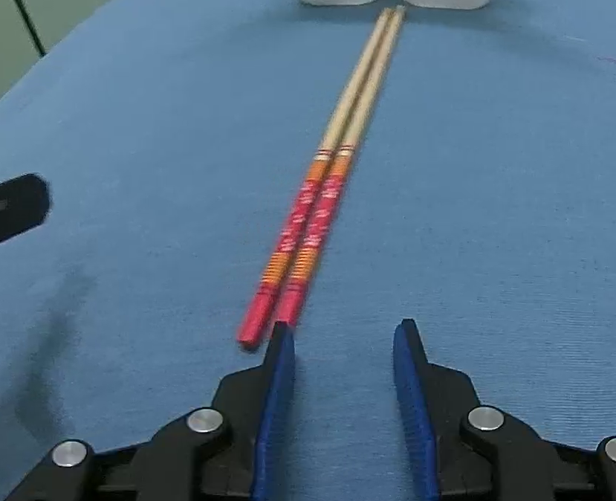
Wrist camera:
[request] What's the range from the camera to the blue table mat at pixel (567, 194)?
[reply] 15.4 centimetres.
